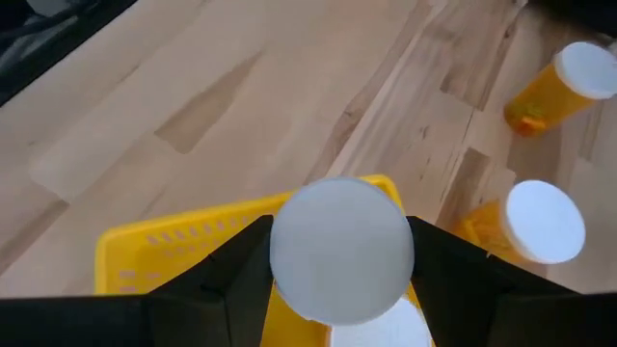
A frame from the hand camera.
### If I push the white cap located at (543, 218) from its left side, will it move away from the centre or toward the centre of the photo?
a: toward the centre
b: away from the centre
b

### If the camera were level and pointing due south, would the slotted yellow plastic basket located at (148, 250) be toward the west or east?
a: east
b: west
a

